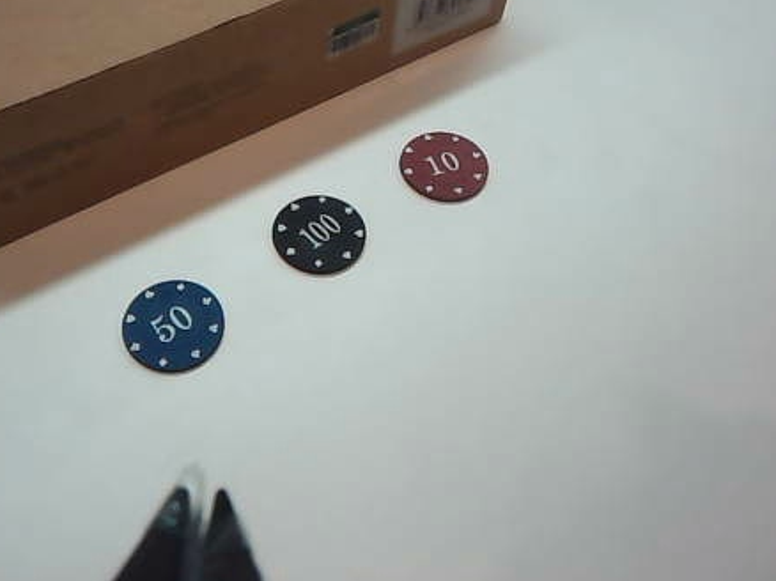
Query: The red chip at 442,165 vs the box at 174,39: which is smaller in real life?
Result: red chip
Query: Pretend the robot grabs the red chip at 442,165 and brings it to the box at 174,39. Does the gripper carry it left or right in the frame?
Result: left
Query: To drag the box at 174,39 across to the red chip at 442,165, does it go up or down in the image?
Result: down
